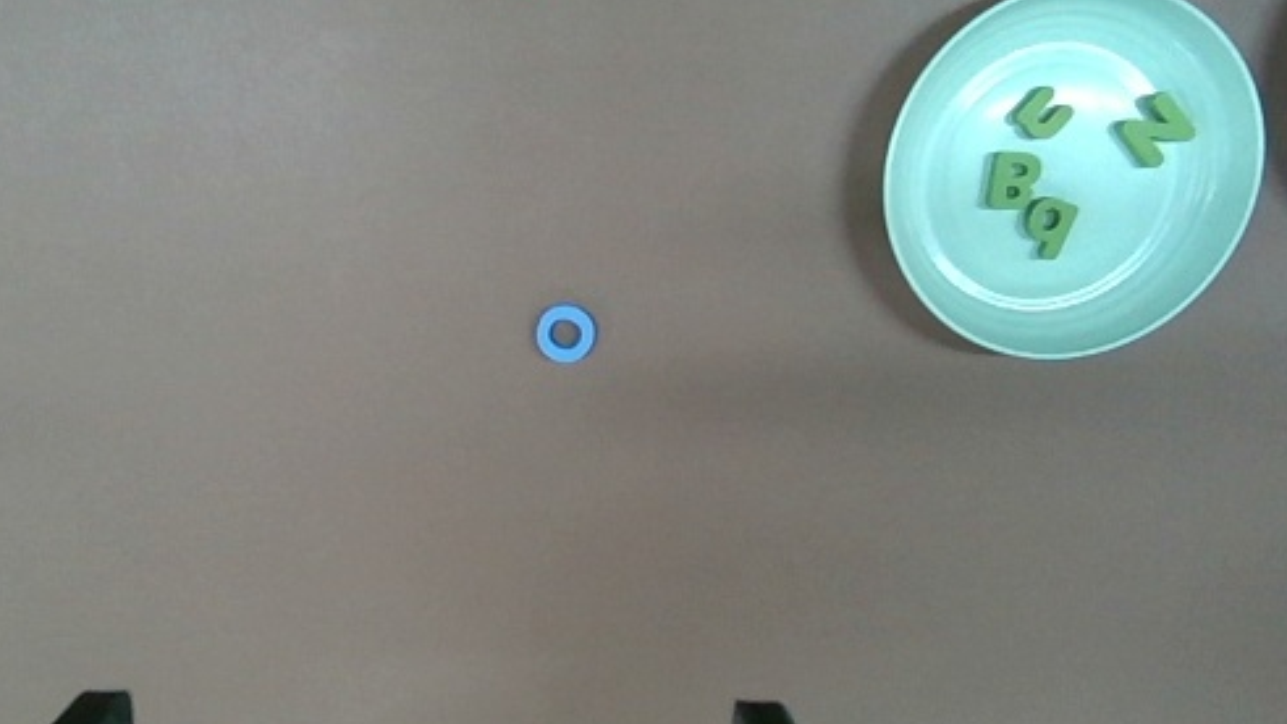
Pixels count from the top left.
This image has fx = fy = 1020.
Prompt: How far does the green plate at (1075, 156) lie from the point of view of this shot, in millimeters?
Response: Approx. 550 millimeters

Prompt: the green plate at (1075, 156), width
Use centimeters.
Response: Approx. 19.8 centimeters

